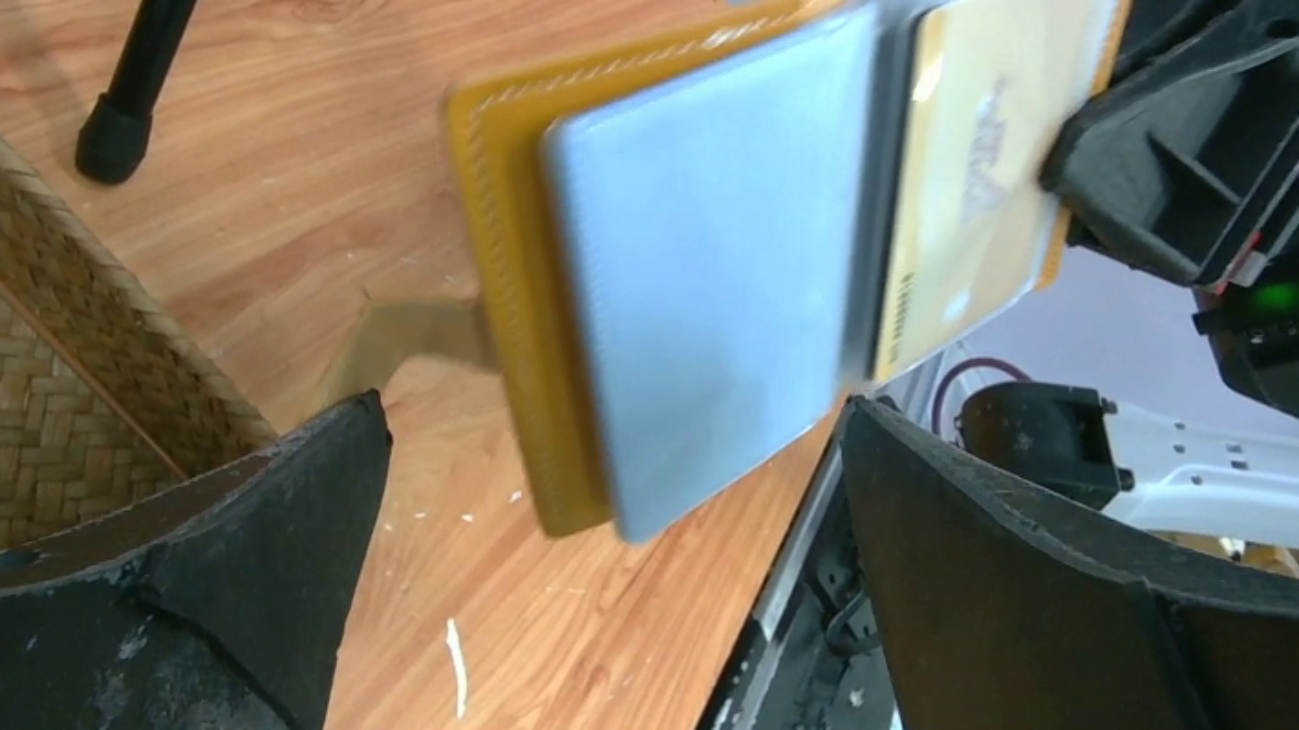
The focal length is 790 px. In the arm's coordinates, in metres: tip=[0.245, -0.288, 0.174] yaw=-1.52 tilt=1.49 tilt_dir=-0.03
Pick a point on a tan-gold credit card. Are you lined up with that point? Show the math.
Tan-gold credit card: pixel (968, 150)
Going straight down, the gripper lands at: (616, 414)
Error right in the image ≈ 0.038 m
Error up in the image ≈ 0.048 m
Image right, in the arm's axes = (cos(yaw), sin(yaw)) = (cos(-1.52), sin(-1.52)) = (0.051, -0.999)
Image up, in the arm's axes = (-sin(yaw), cos(yaw)) = (0.999, 0.051)
Move = error right * image right + error up * image up = 0.038 * (0.051, -0.999) + 0.048 * (0.999, 0.051) = (0.050, -0.036) m
Target = tip + move = (0.245, -0.288) + (0.050, -0.036) = (0.295, -0.324) m
Length of the move = sqrt(0.050^2 + (-0.036)^2) = 0.062 m
Lined up (within 0.02 m)? 0.062 >= 0.02, so no
